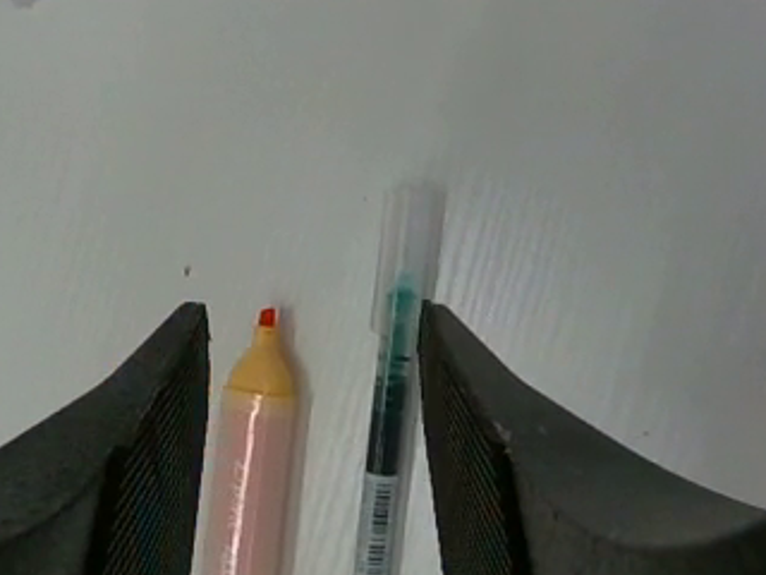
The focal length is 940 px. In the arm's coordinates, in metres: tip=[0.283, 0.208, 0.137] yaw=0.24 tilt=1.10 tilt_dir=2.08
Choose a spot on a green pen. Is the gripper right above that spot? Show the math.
Green pen: pixel (388, 386)
Going straight down, the gripper lands at: (522, 339)
Error right in the image ~ -0.039 m
Error up in the image ~ -0.012 m
Image right, in the arm's axes = (cos(yaw), sin(yaw)) = (cos(0.24), sin(0.24)) = (0.971, 0.238)
Image up, in the arm's axes = (-sin(yaw), cos(yaw)) = (-0.238, 0.971)
Move = error right * image right + error up * image up = -0.039 * (0.971, 0.238) + (-0.012) * (-0.238, 0.971) = (-0.035, -0.021) m
Goal = tip + move = (0.283, 0.208) + (-0.035, -0.021) = (0.248, 0.187) m
Distance to move = sqrt((-0.035)**2 + (-0.021)**2) = 0.041 m
Lined up (within 0.02 m)? 0.041 >= 0.02, so no
